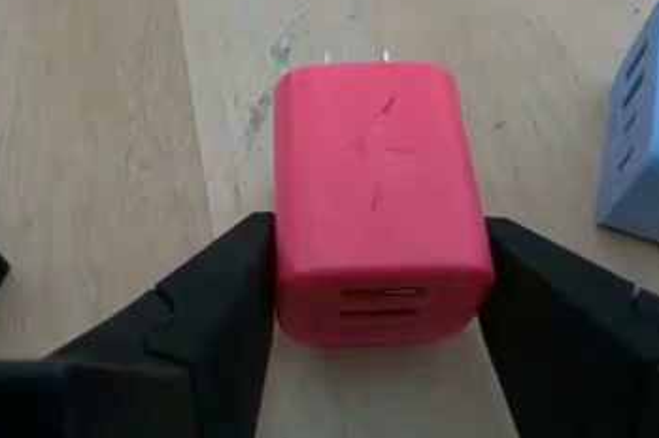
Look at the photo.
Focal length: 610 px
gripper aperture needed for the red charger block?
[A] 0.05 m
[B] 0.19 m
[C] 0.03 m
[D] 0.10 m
[C] 0.03 m
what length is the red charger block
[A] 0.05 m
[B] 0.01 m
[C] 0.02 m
[A] 0.05 m
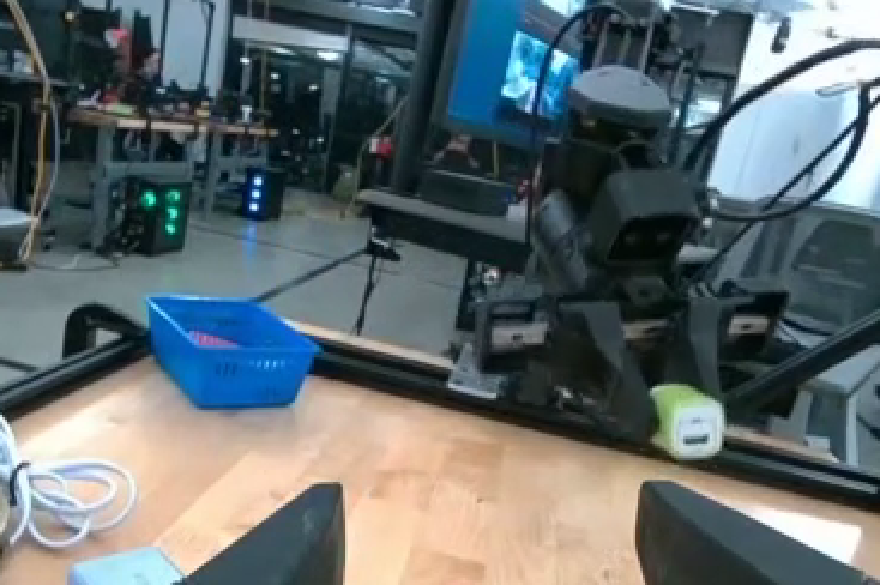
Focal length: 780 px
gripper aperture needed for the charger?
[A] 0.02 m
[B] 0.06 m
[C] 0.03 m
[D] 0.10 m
[C] 0.03 m
